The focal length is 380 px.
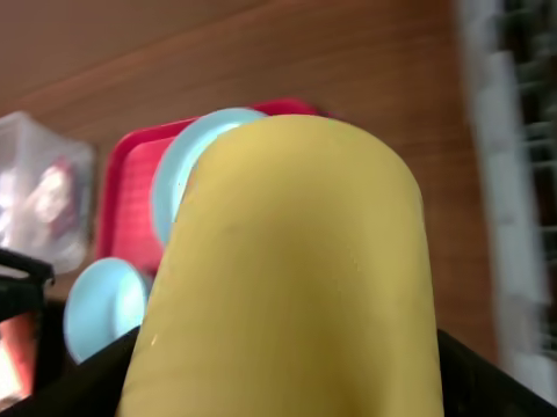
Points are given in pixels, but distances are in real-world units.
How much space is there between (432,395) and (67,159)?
0.559m

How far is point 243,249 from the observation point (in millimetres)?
71

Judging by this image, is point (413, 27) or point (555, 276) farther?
point (413, 27)

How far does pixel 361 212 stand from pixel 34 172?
1.625 ft

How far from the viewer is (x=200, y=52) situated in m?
0.499

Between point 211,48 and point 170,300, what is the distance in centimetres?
48.2

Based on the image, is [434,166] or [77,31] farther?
[77,31]

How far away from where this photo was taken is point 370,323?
0.216 ft

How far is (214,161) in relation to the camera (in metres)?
0.091

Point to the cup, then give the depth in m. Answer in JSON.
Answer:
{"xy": [291, 255], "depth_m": 0.069}

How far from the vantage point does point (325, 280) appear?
67mm

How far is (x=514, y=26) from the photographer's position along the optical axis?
0.329 meters

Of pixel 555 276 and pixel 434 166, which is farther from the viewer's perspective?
pixel 434 166

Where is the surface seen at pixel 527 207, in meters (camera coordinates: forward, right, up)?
(0.215, 0.145, 0.000)

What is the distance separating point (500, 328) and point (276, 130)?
0.940ft

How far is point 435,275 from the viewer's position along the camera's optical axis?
0.320 m

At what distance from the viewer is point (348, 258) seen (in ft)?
0.228

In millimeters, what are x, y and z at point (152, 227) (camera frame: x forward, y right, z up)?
(465, -154, -23)
